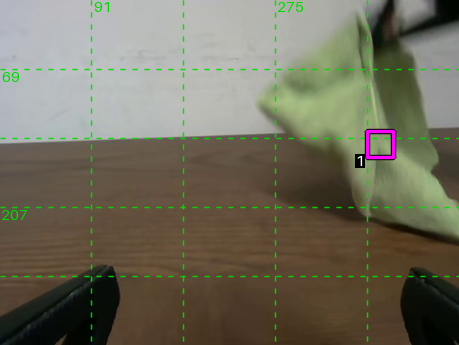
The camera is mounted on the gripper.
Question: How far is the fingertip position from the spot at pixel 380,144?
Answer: Approx. 27.9 cm

